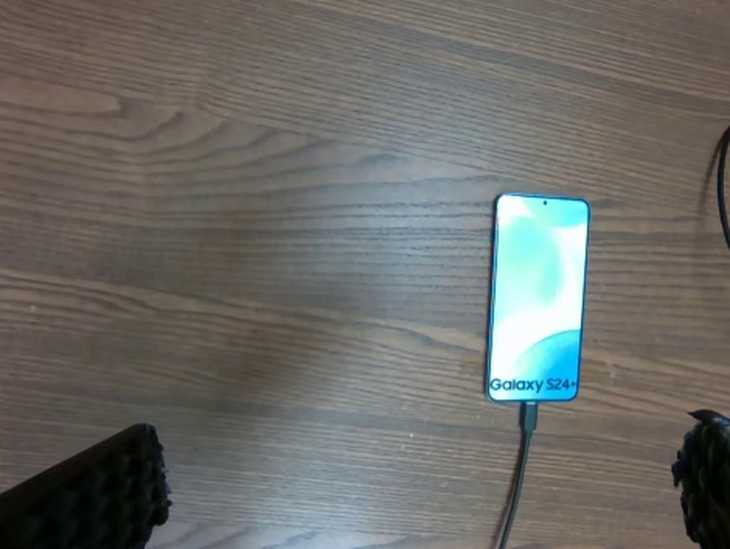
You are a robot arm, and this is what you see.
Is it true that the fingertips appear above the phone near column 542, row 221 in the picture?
No.
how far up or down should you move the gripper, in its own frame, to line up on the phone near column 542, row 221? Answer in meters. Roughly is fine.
The up/down offset of the phone near column 542, row 221 from the tool axis, in the end effector's frame, is 0.06 meters down.
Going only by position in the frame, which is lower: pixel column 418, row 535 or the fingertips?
In the frame, pixel column 418, row 535 appears lower than the fingertips.
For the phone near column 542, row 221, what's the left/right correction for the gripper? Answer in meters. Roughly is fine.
0.10 meters to the right to line up with the phone near column 542, row 221.
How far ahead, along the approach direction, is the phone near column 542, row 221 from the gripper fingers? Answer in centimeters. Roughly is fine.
It's 29 centimeters.
